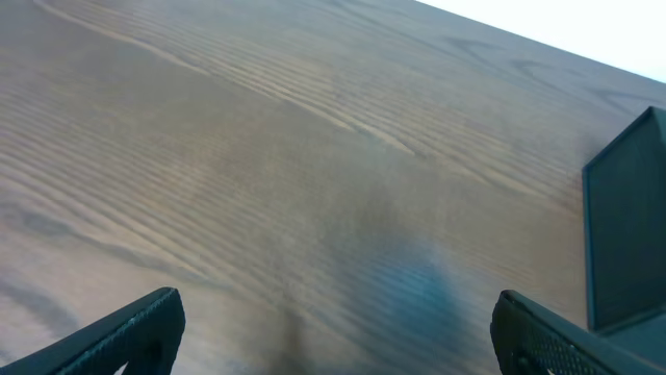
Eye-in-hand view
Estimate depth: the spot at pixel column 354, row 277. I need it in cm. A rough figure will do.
23
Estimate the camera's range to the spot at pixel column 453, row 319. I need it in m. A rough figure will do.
0.22
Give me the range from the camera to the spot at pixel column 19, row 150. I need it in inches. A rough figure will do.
10
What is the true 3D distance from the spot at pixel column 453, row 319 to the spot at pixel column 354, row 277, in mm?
71
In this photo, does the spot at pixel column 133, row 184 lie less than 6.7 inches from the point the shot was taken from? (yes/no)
no
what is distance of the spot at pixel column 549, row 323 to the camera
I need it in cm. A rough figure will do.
7
